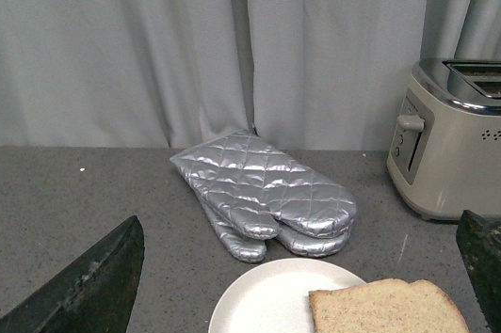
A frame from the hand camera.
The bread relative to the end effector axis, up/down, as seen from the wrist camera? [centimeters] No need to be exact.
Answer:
down 26 cm
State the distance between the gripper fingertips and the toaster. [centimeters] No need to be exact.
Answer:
42 cm
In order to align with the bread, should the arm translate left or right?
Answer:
right
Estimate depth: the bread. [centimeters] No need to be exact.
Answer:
36 cm
